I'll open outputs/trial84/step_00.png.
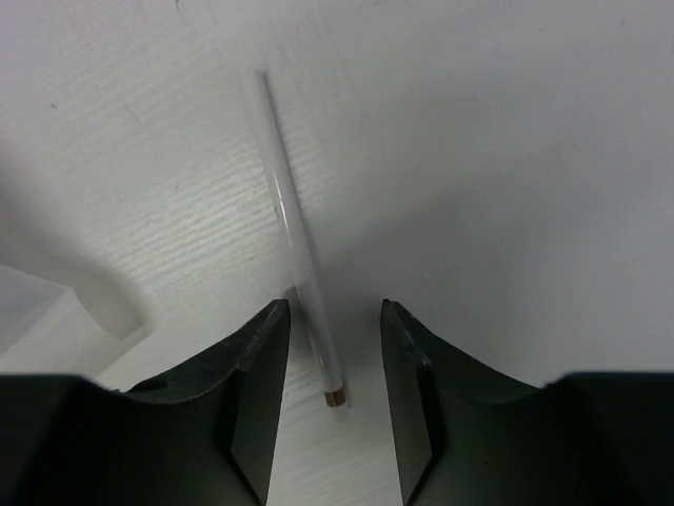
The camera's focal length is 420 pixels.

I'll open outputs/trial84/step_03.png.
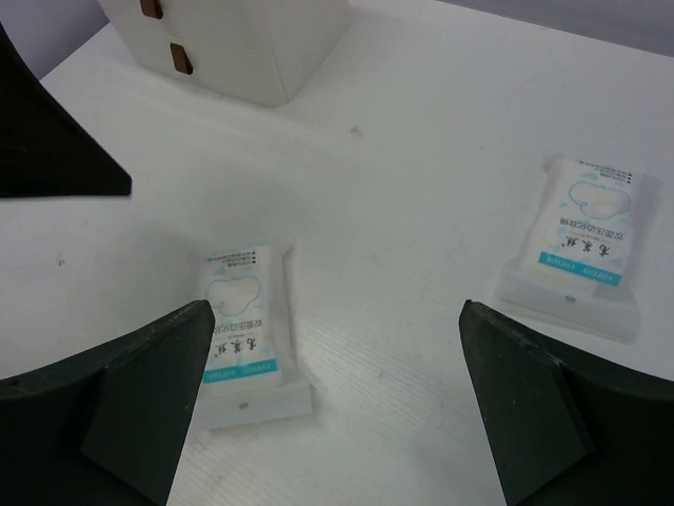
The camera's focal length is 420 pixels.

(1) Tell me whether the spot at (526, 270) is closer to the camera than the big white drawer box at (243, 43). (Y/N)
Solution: Y
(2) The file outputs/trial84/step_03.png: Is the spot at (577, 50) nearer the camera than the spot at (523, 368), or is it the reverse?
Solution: The spot at (523, 368)
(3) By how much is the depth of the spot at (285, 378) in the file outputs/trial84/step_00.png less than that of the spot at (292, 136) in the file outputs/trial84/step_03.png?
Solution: 33 centimeters
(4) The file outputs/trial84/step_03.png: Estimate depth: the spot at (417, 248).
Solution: 40 centimeters
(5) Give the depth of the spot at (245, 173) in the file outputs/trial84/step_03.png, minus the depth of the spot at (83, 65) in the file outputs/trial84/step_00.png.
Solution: 33 centimeters
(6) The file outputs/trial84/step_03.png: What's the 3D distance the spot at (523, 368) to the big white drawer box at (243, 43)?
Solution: 44 centimeters
